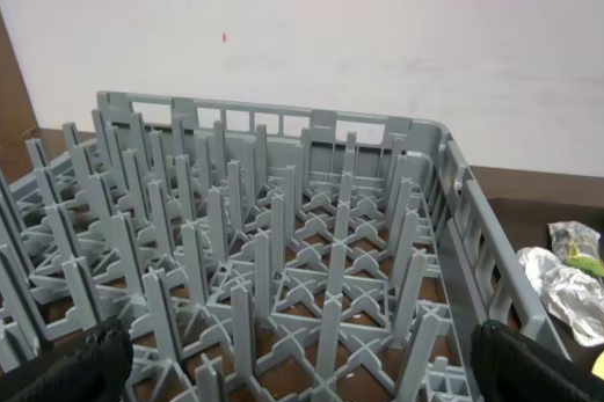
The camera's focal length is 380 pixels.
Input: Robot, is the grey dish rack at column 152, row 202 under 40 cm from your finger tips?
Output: yes
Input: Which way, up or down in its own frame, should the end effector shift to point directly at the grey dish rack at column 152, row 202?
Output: down
